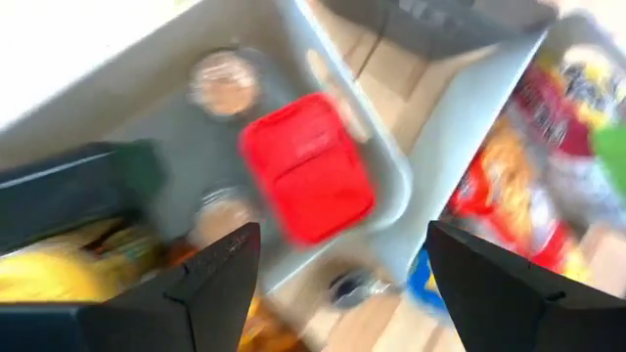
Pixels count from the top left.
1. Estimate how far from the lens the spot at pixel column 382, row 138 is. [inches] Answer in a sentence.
The distance from the camera to the spot at pixel column 382, row 138 is 6.2 in.
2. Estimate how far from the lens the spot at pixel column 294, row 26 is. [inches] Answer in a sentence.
The distance from the camera to the spot at pixel column 294, row 26 is 6.2 in.
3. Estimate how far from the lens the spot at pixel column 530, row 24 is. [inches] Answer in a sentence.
The distance from the camera to the spot at pixel column 530, row 24 is 7.0 in.
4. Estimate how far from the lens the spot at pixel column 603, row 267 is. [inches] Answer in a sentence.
The distance from the camera to the spot at pixel column 603, row 267 is 12.5 in.
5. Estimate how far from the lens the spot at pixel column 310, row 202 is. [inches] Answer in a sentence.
The distance from the camera to the spot at pixel column 310, row 202 is 5.8 in.
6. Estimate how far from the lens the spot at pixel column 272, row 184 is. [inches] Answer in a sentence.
The distance from the camera to the spot at pixel column 272, row 184 is 5.7 in.
